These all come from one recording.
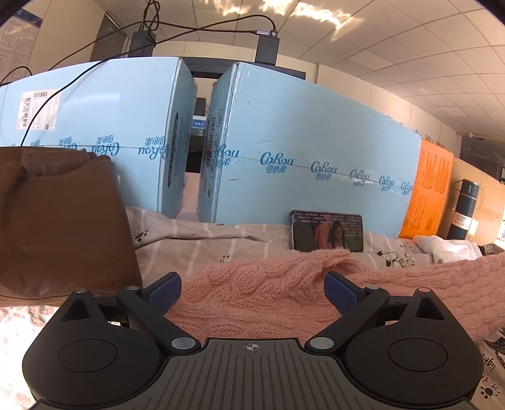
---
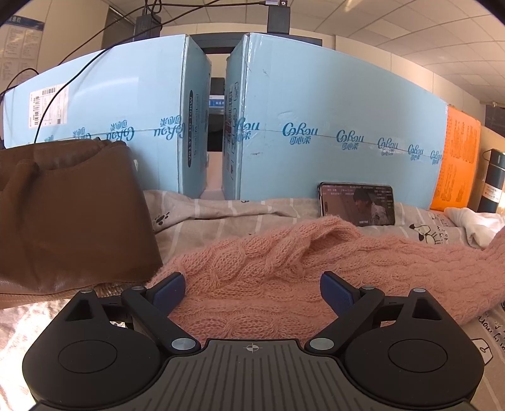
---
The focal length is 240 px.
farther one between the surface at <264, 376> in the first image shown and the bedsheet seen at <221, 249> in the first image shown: the bedsheet seen at <221, 249> in the first image shown
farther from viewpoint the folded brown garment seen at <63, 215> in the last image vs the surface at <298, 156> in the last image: the surface at <298, 156> in the last image
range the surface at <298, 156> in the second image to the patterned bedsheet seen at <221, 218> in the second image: 5.5 inches
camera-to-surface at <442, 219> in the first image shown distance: 22.1 inches
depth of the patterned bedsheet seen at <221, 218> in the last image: 10.9 inches
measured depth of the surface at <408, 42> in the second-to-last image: 70.6 inches
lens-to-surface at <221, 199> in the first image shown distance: 13.1 inches
